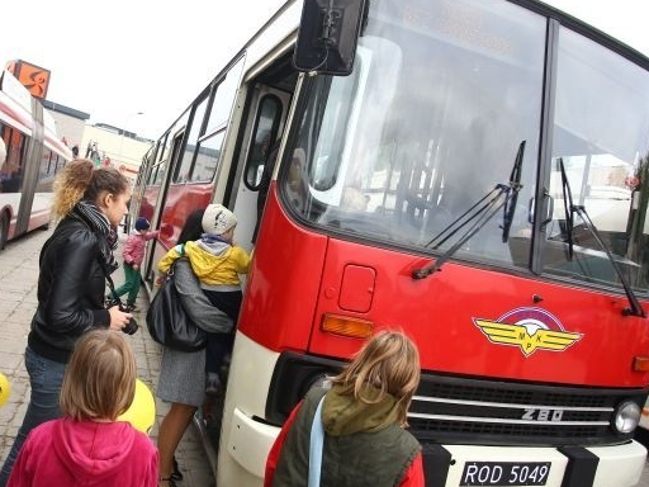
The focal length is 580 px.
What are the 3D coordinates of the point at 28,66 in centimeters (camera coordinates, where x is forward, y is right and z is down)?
(2236, -1200, -718)

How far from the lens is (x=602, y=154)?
3.43 metres

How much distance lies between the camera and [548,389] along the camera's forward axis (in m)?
3.19

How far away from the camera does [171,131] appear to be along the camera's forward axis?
10164 millimetres

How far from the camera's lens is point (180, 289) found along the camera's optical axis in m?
3.22

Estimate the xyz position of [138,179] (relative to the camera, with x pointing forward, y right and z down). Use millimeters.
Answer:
(22080, -7303, -2519)

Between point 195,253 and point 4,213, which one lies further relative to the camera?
point 4,213

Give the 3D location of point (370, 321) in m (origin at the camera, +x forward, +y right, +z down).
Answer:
(2.70, 0.21, 0.36)

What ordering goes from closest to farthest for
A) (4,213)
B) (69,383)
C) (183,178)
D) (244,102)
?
1. (69,383)
2. (244,102)
3. (183,178)
4. (4,213)

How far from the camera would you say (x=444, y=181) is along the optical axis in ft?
9.86

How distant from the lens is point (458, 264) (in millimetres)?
2885

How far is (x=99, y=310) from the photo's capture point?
253 centimetres

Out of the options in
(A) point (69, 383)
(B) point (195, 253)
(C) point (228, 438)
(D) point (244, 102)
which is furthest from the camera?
(D) point (244, 102)

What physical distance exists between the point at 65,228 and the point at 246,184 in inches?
91.0

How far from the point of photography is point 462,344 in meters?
2.90

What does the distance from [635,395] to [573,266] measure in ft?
3.16

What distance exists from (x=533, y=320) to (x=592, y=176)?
926mm

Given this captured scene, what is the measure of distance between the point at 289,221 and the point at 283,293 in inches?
13.4

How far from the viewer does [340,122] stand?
2849mm

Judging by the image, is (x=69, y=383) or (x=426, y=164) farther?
(x=426, y=164)

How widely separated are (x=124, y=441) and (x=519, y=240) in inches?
86.8

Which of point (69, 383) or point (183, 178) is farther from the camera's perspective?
point (183, 178)

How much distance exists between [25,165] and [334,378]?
1206 centimetres
